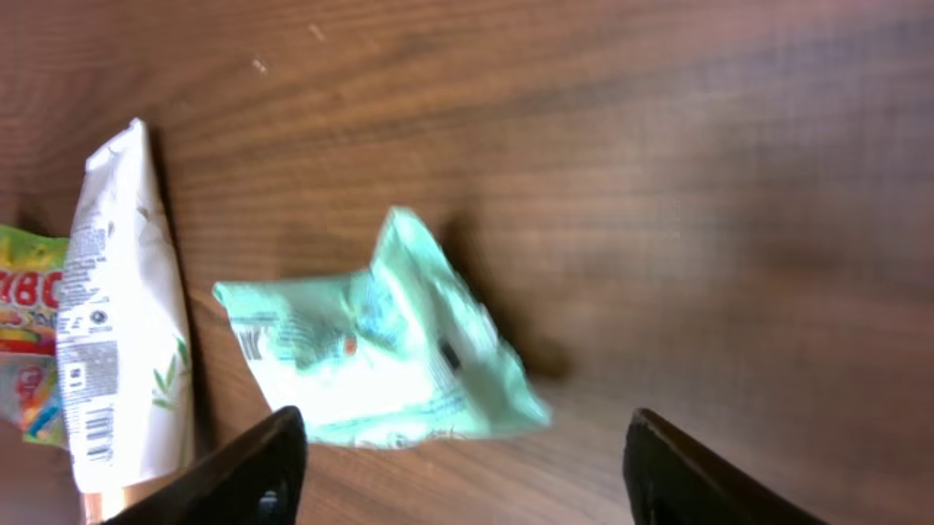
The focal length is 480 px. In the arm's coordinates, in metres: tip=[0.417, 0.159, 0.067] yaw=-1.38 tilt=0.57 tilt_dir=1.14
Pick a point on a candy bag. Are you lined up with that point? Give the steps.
Candy bag: pixel (374, 349)
Going straight down, the gripper lands at: (566, 342)
Gap right in the picture ~ -0.054 m
Gap up in the picture ~ -0.001 m
Picture right, in the arm's axes = (cos(yaw), sin(yaw)) = (cos(-1.38), sin(-1.38)) = (0.190, -0.982)
Picture up, in the arm's axes = (-sin(yaw), cos(yaw)) = (0.982, 0.190)
Move = gap right * picture right + gap up * picture up = -0.054 * (0.190, -0.982) + (-0.001) * (0.982, 0.190) = (-0.011, 0.053) m
New position = tip + move = (0.417, 0.159) + (-0.011, 0.053) = (0.406, 0.212) m
Distance to move = sqrt((-0.011)**2 + 0.053**2) = 0.054 m
Lined up (within 0.02 m)? 0.054 >= 0.02, so no
